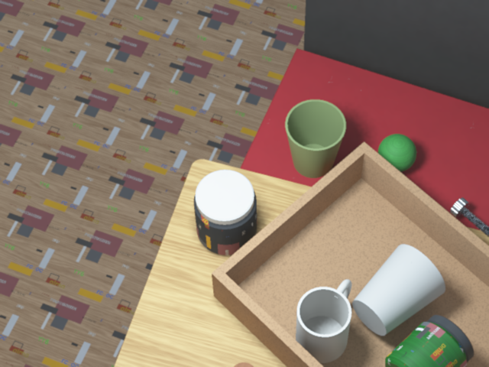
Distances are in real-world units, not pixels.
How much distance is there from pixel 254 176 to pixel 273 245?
0.14 m

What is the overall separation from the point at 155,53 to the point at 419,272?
62.48 inches

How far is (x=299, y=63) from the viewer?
6.163 ft

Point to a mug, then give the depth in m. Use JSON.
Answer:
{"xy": [324, 319], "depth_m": 1.651}

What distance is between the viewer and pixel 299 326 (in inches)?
61.56

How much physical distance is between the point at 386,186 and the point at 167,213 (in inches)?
45.69

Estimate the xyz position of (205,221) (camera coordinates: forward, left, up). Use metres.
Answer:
(1.640, 0.053, -0.052)

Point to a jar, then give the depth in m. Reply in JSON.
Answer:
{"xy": [225, 212], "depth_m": 1.627}

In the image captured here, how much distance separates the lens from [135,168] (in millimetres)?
2877

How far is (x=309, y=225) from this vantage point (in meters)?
1.73

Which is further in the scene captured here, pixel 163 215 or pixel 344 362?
pixel 163 215

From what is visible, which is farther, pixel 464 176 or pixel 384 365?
pixel 464 176

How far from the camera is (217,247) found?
66.44 inches

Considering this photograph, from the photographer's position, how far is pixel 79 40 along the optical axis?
3072mm

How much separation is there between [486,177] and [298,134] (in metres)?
0.29

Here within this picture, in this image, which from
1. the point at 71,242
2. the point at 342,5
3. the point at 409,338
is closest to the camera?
the point at 409,338

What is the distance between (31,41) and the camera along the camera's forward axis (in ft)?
10.08

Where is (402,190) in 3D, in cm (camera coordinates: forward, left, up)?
(169.1, -22.4, -1.0)

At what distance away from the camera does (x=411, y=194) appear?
1.68 metres
